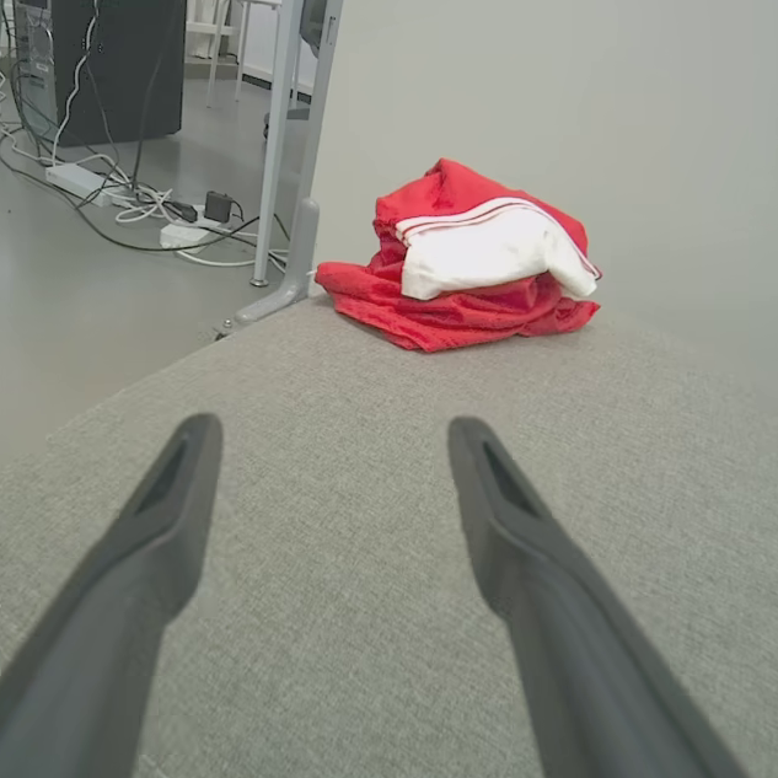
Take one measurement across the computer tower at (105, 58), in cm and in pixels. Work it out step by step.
Physical span ≈ 44.3 cm
Edges: (17, 54), (182, 62)
Apparent span = √((182 - 17)² + (62 - 54)²) = 165 px
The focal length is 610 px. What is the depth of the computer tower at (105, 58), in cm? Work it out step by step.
Depth = focal length · physical span / apparent span = 610 · 44.3 / 165 = 163.8 cm
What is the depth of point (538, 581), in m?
0.071
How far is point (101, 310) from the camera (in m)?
1.092
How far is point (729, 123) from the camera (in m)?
0.662
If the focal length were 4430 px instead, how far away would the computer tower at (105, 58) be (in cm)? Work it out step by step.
Depth = focal length · physical span / apparent span = 4430 · 44.3 / 165 = 1189.4 cm
